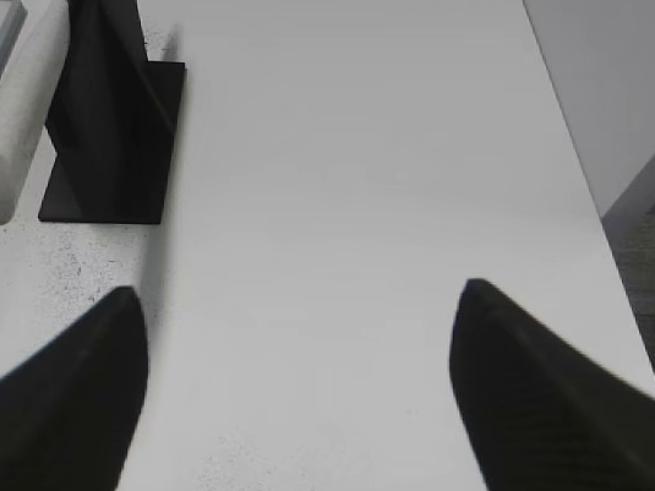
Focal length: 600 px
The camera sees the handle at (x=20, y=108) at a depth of 9.9 in.
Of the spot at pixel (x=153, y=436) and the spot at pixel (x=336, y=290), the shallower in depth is the spot at pixel (x=153, y=436).
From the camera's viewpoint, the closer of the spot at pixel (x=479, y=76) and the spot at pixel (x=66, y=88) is the spot at pixel (x=66, y=88).
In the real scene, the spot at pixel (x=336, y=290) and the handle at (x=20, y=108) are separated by 8.2 in, point to point.
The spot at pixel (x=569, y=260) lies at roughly 16.2 in from the camera.
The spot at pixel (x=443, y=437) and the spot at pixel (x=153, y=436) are 6.2 in apart.
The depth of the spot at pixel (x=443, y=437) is 13.5 in.
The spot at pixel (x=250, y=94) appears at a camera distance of 18.4 in.
